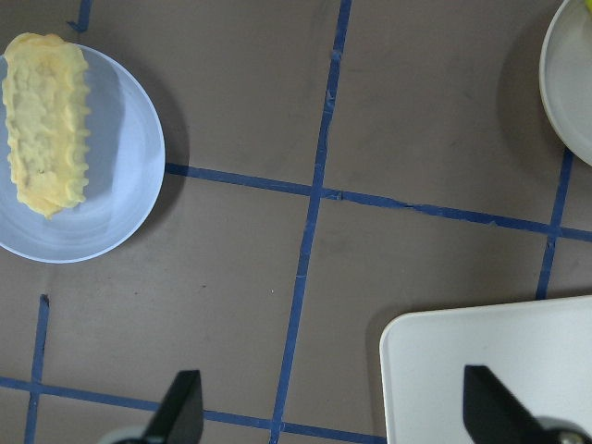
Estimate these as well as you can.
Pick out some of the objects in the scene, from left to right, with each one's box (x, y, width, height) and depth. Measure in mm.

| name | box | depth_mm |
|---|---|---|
| white plate | [0, 45, 165, 218] | 410 |
| yellow object | [2, 33, 88, 186] | 353 |
| white plate | [380, 296, 212, 148] | 422 |
| white plate | [539, 0, 53, 165] | 397 |

